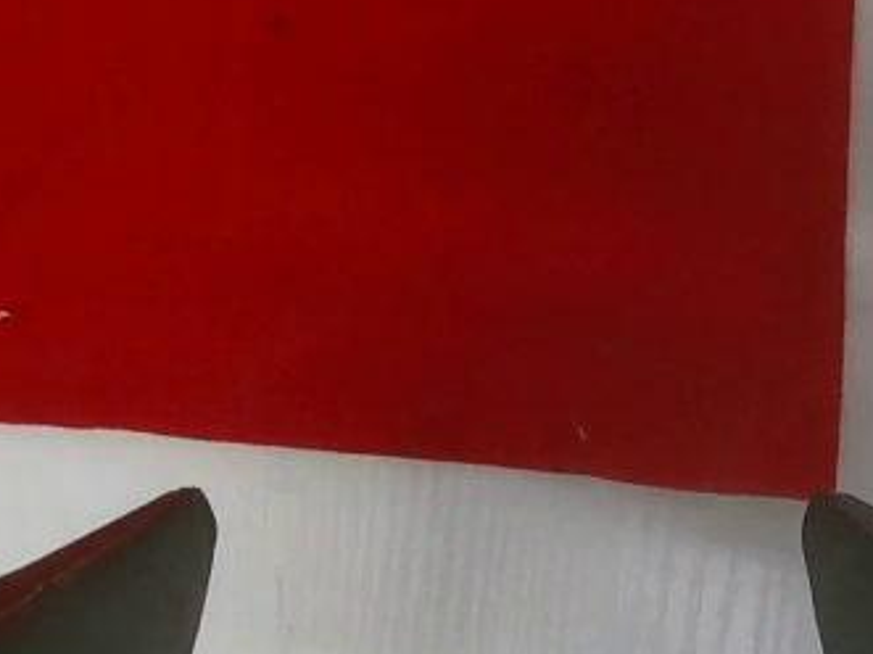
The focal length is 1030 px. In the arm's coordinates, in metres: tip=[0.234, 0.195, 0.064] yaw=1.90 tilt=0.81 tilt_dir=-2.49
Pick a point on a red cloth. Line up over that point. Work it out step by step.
Red cloth: at (323, 96)
Going straight down, the gripper lands at: (590, 452)
Error right in the image ≈ -0.055 m
Error up in the image ≈ 0.069 m
Image right, in the arm's axes = (cos(yaw), sin(yaw)) = (cos(1.90), sin(1.90)) = (-0.323, 0.946)
Image up, in the arm's axes = (-sin(yaw), cos(yaw)) = (-0.946, -0.323)
Move = error right · image right + error up · image up = -0.055 · (-0.323, 0.946) + 0.069 · (-0.946, -0.323) = (-0.048, -0.074) m
Target = tip + move = (0.234, 0.195) + (-0.048, -0.074) = (0.186, 0.121) m
Distance to move = √((-0.048)² + (-0.074)²) = 0.088 m
Lined up to begin with (within 0.02 m)? 0.088 ≥ 0.02, so no
